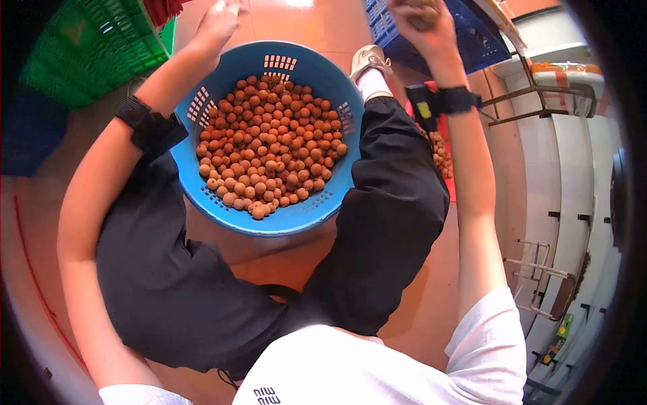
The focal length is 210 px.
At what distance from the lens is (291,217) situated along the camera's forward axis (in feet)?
1.243

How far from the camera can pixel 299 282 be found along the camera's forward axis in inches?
18.00

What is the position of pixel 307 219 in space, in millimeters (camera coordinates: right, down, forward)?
(-6, 33, 368)

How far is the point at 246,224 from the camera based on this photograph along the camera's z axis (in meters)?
0.342

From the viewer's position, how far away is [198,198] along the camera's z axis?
30.7 cm

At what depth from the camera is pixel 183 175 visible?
0.296 meters

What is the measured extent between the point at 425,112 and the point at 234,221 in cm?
34.0

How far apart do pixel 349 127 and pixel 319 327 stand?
0.383 m

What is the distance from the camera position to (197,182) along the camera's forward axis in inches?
13.03

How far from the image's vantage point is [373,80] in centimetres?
40.4

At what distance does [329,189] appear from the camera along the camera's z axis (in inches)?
16.32

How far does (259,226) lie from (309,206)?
0.107 meters

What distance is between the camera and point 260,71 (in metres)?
0.380

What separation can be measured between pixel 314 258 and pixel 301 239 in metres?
0.055

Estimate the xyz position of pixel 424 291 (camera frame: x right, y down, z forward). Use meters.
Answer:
(0.410, 0.326, 0.610)

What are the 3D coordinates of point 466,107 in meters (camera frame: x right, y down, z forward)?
(0.200, -0.119, 0.189)

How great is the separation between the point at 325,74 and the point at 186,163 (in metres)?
0.321
